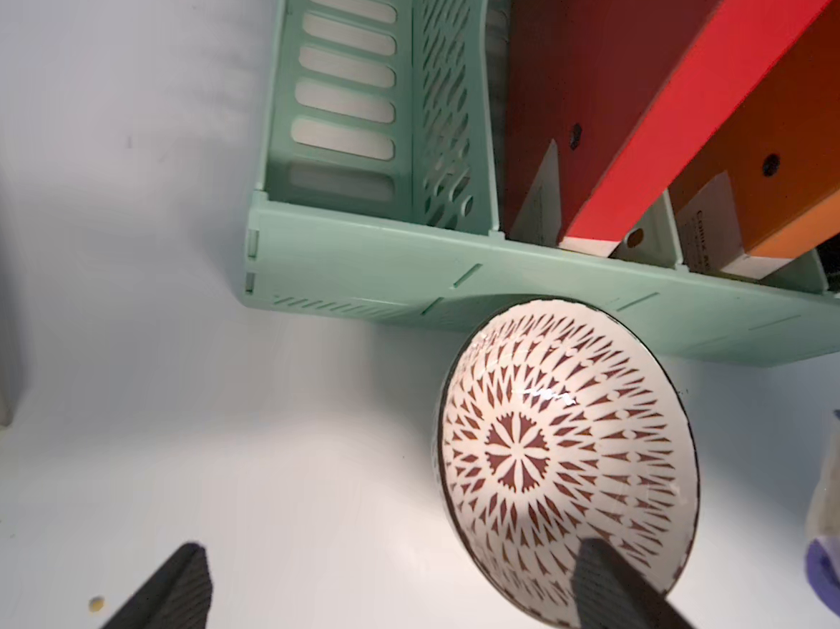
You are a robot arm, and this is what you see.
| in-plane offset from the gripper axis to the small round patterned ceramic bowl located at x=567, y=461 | 8 cm to the right / 9 cm down |
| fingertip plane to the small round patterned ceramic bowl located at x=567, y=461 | 10 cm |
